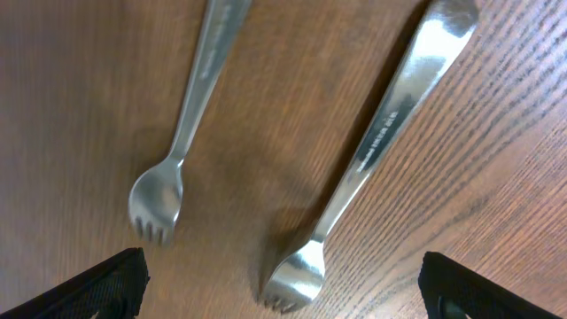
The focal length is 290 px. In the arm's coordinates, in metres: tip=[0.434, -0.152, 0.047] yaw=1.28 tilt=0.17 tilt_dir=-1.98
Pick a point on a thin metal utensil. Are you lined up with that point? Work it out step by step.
Thin metal utensil: pixel (156, 194)
Where the gripper would land: (299, 186)
Offset right in the picture ≈ -0.079 m
Offset up in the picture ≈ -0.012 m
Picture right, in the arm's axes = (cos(yaw), sin(yaw)) = (cos(1.28), sin(1.28)) = (0.287, 0.958)
Picture up, in the arm's axes = (-sin(yaw), cos(yaw)) = (-0.958, 0.287)
Move = offset right × picture right + offset up × picture up = -0.079 × (0.287, 0.958) + (-0.012) × (-0.958, 0.287) = (-0.011, -0.079) m
Goal = tip + move = (0.434, -0.152) + (-0.011, -0.079) = (0.423, -0.231) m
Distance to move = √((-0.011)² + (-0.079)²) = 0.080 m
Lined up (within 0.02 m)? 0.080 ≥ 0.02, so no
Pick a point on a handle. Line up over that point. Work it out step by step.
Handle: pixel (447, 25)
Where the gripper would land: (299, 186)
Offset right in the picture ≈ 0.052 m
Offset up in the picture ≈ 0.073 m
Picture right, in the arm's axes = (cos(yaw), sin(yaw)) = (cos(1.28), sin(1.28)) = (0.287, 0.958)
Picture up, in the arm's axes = (-sin(yaw), cos(yaw)) = (-0.958, 0.287)
Move = offset right × picture right + offset up × picture up = 0.052 × (0.287, 0.958) + 0.073 × (-0.958, 0.287) = (-0.055, 0.071) m
Goal = tip + move = (0.434, -0.152) + (-0.055, 0.071) = (0.379, -0.081) m
Distance to move = √((-0.055)² + 0.071²) = 0.090 m
Lined up before moving (within 0.02 m)? 0.090 ≥ 0.02, so no
